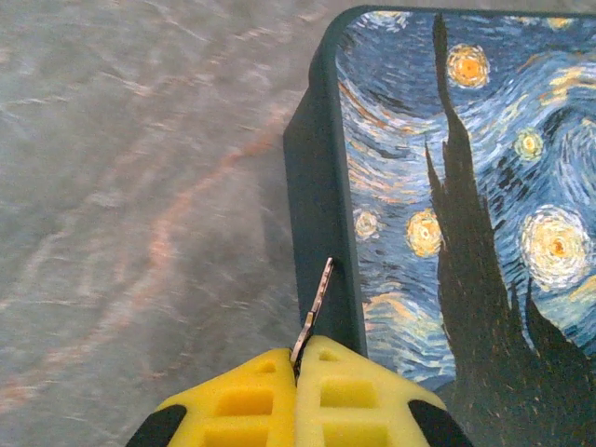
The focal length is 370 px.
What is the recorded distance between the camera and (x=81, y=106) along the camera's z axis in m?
0.147

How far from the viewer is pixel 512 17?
0.099 m

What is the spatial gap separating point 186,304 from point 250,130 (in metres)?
0.078

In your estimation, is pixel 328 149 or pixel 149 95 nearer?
pixel 328 149

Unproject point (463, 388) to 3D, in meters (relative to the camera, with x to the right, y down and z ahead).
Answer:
(0.042, 0.040, 0.089)

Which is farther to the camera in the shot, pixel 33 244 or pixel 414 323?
pixel 33 244

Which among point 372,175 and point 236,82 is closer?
point 372,175

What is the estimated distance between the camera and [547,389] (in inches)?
3.65

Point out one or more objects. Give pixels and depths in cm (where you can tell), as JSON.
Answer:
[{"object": "Starry-Night tin box", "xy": [447, 186], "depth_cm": 9.3}, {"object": "thin silvery key", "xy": [314, 306]}]

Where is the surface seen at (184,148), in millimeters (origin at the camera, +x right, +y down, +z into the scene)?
(-46, -32, 154)

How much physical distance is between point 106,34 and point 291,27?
0.262ft

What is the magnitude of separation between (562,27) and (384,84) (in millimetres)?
58

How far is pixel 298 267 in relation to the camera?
0.151m

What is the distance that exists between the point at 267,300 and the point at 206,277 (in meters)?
0.027

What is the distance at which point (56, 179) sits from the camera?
0.143 metres

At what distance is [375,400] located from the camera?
0.068 meters

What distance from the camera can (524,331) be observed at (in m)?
0.093

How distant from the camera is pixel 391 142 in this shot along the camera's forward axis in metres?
0.091
